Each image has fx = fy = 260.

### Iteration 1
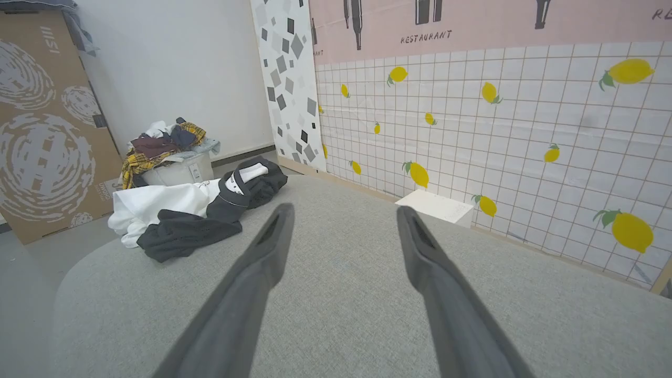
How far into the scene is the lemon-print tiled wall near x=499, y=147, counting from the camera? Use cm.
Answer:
71.7 cm
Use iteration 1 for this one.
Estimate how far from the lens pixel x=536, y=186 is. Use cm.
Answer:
67.7 cm

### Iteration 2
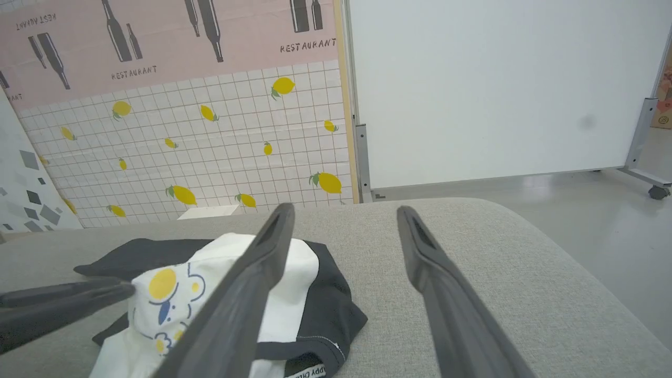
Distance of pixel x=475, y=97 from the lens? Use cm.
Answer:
93.5 cm
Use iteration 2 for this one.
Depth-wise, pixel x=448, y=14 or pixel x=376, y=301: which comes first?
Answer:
pixel x=376, y=301
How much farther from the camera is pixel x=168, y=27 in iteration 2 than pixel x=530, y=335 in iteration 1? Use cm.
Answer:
52.8 cm
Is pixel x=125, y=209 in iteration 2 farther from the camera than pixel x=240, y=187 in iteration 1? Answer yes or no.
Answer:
yes
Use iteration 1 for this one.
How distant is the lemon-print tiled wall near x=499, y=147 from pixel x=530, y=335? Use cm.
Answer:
62.9 cm
